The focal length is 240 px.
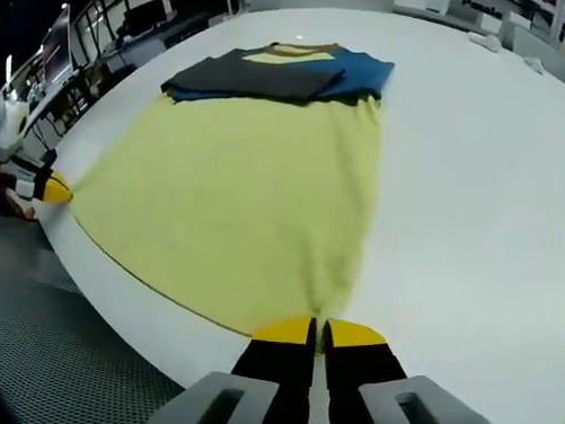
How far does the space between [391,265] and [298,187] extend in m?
0.08

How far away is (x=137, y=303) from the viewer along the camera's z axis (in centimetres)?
14.1

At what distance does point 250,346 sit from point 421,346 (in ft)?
0.30

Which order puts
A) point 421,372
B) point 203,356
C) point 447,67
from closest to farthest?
point 421,372, point 203,356, point 447,67

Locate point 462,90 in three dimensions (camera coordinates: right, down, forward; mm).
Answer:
(254, -179, 238)

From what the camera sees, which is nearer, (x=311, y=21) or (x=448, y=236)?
(x=448, y=236)

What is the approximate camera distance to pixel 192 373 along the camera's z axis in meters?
0.11

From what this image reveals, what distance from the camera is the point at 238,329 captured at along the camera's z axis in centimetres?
12.3

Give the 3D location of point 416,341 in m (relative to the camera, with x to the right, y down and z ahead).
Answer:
(0.071, 0.072, 0.101)

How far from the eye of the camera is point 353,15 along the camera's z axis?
0.60 metres

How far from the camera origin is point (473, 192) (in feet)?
0.48

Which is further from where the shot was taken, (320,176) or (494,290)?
(320,176)

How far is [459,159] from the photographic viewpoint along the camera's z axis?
167mm

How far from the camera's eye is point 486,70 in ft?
0.97

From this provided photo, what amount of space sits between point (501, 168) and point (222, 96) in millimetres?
329

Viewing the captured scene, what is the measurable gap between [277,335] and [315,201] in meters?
0.10

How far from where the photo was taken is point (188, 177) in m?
0.20

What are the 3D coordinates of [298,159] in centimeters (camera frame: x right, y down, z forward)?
(1.2, -4.2, 18.8)

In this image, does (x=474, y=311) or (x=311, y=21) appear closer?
(x=474, y=311)

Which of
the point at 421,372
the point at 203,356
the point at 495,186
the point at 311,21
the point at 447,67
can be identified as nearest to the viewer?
the point at 421,372

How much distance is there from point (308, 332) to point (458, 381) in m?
0.10

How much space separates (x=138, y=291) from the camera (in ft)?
0.48

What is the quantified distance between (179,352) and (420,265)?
0.16 m
